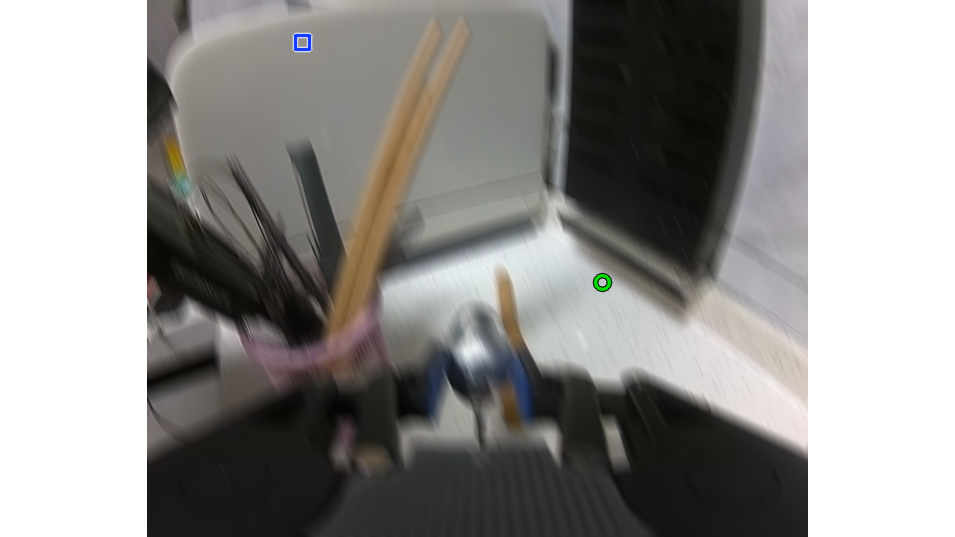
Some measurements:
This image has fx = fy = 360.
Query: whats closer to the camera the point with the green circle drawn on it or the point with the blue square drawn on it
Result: The point with the blue square drawn on it is in front.
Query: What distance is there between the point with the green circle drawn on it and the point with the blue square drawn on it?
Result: I'd say 36.7 cm.
